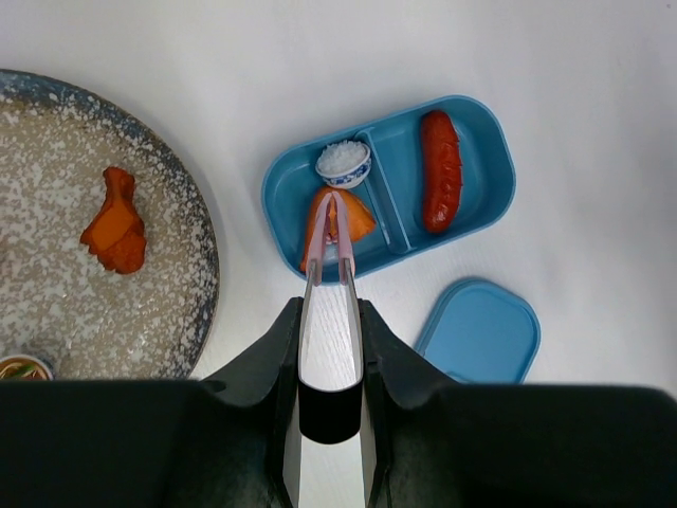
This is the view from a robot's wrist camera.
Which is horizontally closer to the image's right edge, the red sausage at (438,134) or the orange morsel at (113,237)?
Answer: the red sausage
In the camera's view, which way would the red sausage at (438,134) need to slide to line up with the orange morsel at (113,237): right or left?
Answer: left
